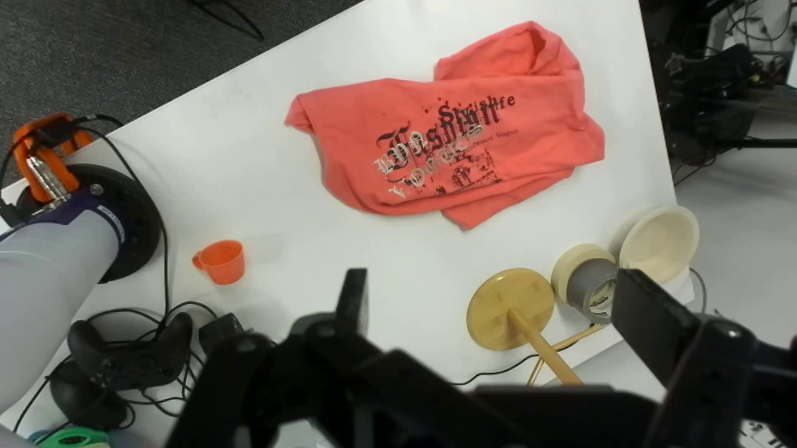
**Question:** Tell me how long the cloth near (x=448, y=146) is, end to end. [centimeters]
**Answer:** About 39.9cm.

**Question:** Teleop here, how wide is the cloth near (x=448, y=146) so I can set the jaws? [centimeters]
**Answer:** About 23.5cm.

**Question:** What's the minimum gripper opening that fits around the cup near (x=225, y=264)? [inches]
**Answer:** About 2.2in.

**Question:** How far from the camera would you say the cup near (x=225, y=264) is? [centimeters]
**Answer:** About 60.3cm.

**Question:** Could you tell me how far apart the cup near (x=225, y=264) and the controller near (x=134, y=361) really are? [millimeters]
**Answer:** About 201mm.

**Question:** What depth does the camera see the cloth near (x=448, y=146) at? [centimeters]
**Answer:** About 65.6cm.

